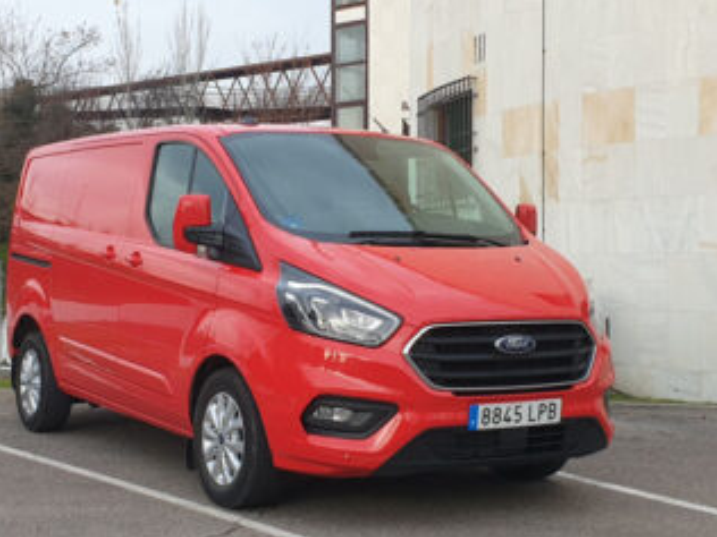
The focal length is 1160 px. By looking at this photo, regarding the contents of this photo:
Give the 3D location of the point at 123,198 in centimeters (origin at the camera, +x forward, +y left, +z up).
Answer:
(723, 147, 44)

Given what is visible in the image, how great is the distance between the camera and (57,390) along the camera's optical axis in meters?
8.11

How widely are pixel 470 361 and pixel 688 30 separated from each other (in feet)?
24.0

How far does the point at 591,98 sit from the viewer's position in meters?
12.6

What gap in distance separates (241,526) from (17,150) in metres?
32.6

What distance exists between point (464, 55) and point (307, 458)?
10272mm

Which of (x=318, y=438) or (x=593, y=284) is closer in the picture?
(x=318, y=438)

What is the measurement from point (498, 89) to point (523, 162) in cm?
100

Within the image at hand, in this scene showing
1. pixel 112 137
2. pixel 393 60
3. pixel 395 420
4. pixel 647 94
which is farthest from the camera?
pixel 393 60

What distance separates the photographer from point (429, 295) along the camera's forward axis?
5505mm

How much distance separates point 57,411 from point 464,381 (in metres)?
3.83

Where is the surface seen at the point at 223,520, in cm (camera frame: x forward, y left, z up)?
(576, 67, -125)

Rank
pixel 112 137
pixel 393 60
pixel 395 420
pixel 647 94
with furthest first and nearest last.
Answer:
1. pixel 393 60
2. pixel 647 94
3. pixel 112 137
4. pixel 395 420

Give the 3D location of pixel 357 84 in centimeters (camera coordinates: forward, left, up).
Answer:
(3099, 4, 489)

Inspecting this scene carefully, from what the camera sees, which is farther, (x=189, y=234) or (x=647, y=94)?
(x=647, y=94)

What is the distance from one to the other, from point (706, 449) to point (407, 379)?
12.8 ft

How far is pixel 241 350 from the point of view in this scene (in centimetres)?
575

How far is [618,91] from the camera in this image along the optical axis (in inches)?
485

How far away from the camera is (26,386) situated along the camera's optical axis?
850cm

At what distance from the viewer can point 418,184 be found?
6.68 meters

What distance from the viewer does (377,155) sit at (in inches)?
269

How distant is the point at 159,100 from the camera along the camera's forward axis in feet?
106

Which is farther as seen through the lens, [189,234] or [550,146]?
[550,146]
